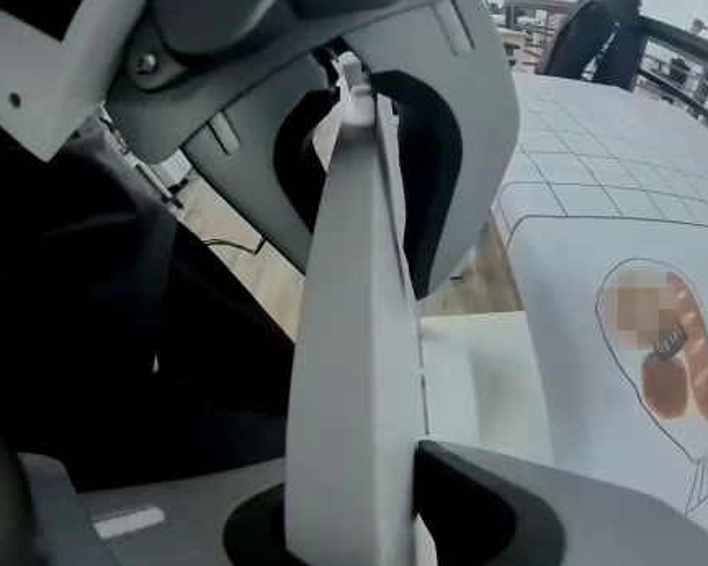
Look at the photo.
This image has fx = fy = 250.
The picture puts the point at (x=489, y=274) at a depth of 0.956 m.
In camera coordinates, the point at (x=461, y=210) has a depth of 0.080 m.
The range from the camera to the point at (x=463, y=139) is 0.064 m.
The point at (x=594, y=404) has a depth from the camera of 0.095 m.
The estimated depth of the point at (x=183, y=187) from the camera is 2.587 m.
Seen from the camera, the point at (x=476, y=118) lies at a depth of 0.059 m.
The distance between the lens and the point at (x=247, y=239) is 1.555 m.
